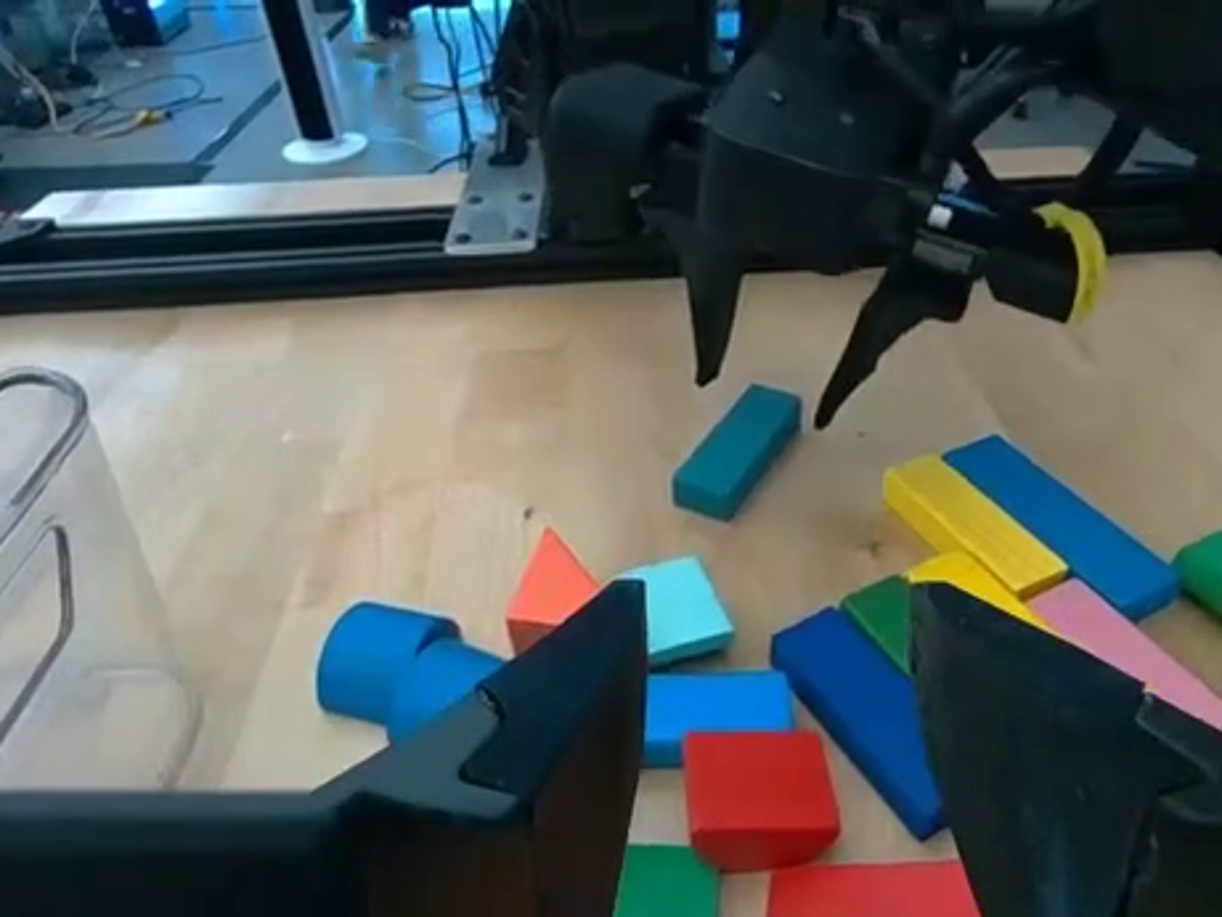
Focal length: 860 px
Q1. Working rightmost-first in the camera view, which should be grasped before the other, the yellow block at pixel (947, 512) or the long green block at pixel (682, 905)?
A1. The yellow block

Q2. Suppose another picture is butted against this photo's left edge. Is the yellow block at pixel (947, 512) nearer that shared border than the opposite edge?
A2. No

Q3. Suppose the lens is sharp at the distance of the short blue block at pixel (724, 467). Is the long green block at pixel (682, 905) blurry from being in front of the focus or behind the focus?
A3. In front of the focus

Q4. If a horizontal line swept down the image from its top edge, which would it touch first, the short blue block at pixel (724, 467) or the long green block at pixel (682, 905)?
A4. The short blue block

